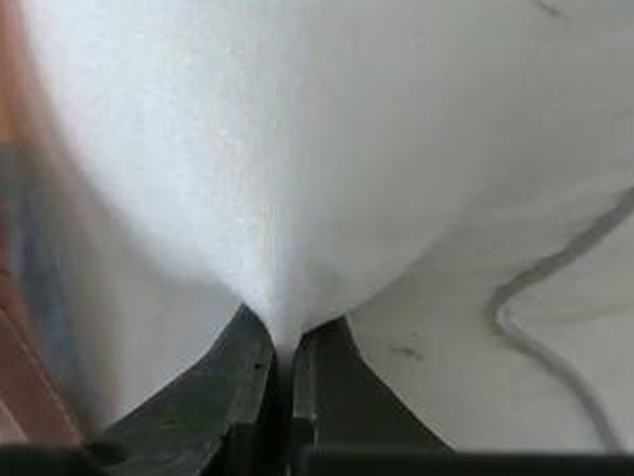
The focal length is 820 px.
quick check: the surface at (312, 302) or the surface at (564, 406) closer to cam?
The surface at (312, 302)

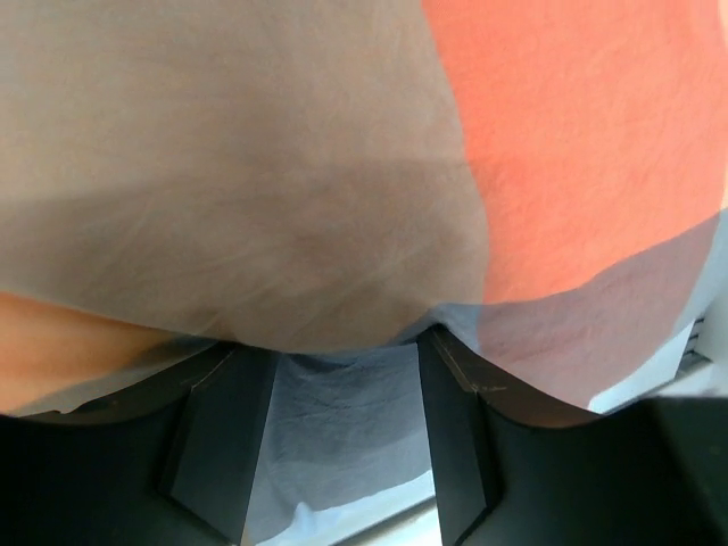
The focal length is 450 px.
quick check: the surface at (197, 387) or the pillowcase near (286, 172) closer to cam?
The surface at (197, 387)

